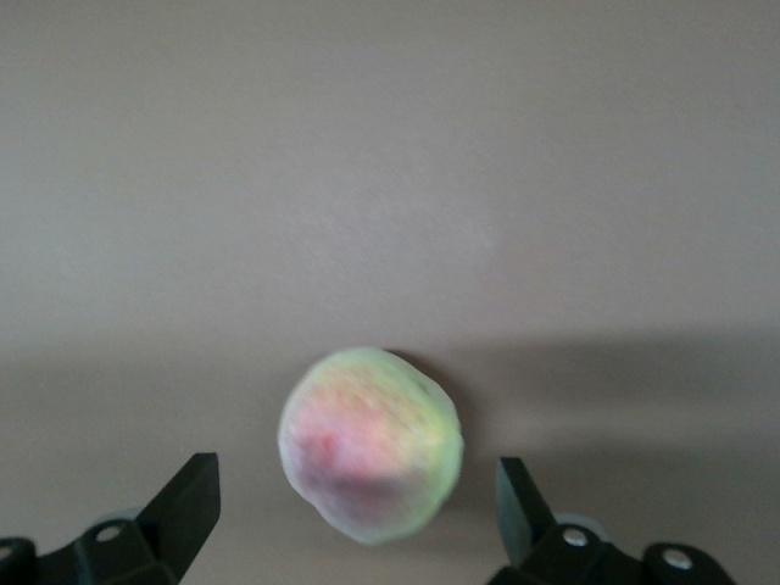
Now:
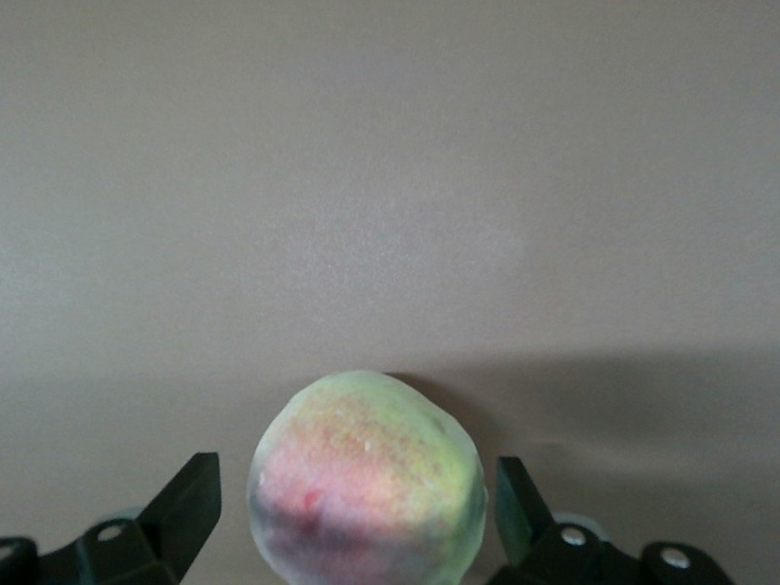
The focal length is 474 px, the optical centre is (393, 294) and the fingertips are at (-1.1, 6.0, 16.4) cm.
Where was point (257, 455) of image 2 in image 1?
[287, 411]
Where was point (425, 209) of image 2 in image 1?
[415, 216]
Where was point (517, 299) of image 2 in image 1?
[491, 289]
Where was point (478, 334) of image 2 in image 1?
[459, 318]
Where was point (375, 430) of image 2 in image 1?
[375, 391]
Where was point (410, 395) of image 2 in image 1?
[402, 366]
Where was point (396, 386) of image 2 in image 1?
[392, 359]
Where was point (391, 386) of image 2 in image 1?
[388, 359]
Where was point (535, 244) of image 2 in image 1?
[506, 245]
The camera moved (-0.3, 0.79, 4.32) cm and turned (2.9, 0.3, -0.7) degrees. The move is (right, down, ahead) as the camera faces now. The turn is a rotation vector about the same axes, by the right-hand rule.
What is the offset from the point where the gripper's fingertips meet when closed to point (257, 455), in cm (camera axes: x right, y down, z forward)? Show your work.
In image 1: (287, 411)
Lens distortion: small
With the camera's turn undone = (287, 411) rotated by (-2.9, -0.3, 0.7) degrees = (281, 436)
Shift in x = 281 - 257 = 24 px
Pixels from centre = 281 - 393 = -112 px
Depth = (focal length * move right - pixels from centre * move ahead) / shift = (474 * (-0.3) - (-112) * 4.32) / 24 = (-142.2 - (-483.84)) / 24 = 341.64 / 24 = 14.2 cm
Right of the camera = (x - centre x) * depth / focal length = (257 - 393) * 14.2 / 474 = -4.1 cm
Down from the camera = (y - centre y) * depth / focal length = (455 - 294) * 14.2 / 474 = 4.8 cm
Offset = (right, down, depth) - fingertips = (-4.1, 4.8, 14.2) - (-1.1, 6.0, 16.4) = (-3.0, -1.2, -2.2) cm
Is that point where the fingertips would close? maybe
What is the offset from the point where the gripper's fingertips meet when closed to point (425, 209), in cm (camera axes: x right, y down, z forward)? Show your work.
In image 1: (415, 216)
Lens distortion: small
With the camera's turn undone = (415, 216) rotated by (-2.9, -0.3, 0.7) degrees = (413, 241)
Shift in y = 241 - 209 = 32 px
Pixels from centre = 241 - 294 = -53 px
Depth = (focal length * move down - pixels from centre * move ahead) / shift = (474 * 0.79 - (-53) * 4.32) / 32 = (374.46 - (-228.96)) / 32 = 603.42 / 32 = 18.9 cm
Right of the camera = (x - centre x) * depth / focal length = (425 - 393) * 18.9 / 474 = 1.3 cm
Down from the camera = (y - centre y) * depth / focal length = (209 - 294) * 18.9 / 474 = -3.4 cm
Offset = (right, down, depth) - fingertips = (1.3, -3.4, 18.9) - (-1.1, 6.0, 16.4) = (2.4, -9.4, 2.5) cm
Is that point where the fingertips would close? no
